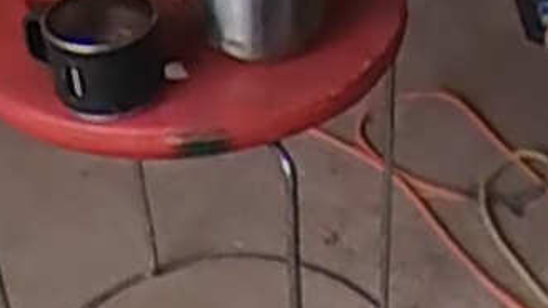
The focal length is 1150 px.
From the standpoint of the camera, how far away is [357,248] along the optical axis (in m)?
1.27

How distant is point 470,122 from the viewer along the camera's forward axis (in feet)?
4.68

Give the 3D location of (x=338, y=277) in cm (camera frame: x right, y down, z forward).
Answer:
(7.0, 13.3, 123.5)

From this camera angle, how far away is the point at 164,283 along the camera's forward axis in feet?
4.04

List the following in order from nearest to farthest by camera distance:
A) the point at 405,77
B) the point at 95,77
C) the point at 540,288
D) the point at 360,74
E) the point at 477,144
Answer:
the point at 95,77
the point at 360,74
the point at 540,288
the point at 477,144
the point at 405,77

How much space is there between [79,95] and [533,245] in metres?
0.70

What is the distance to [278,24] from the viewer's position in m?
0.72

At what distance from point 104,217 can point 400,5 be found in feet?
1.82

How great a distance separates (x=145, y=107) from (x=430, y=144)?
2.298 feet

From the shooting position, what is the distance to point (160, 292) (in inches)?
48.18

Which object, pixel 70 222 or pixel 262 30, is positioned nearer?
pixel 262 30

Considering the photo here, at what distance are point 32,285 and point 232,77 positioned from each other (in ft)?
2.05

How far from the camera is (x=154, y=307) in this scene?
1.20 meters

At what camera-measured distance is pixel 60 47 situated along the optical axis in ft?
2.20

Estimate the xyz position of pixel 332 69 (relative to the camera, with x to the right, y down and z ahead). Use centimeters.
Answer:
(3.8, -5.5, 74.0)

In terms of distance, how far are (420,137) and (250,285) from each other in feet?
0.94

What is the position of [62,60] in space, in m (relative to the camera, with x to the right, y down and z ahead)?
(-0.125, -0.055, 0.676)

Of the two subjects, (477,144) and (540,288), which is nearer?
(540,288)

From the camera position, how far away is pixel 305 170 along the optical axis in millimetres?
1385

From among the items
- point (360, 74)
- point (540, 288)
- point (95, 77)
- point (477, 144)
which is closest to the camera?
point (95, 77)

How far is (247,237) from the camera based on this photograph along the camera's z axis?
4.296 ft

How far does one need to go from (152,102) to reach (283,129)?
0.08m

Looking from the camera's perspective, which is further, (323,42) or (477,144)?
(477,144)
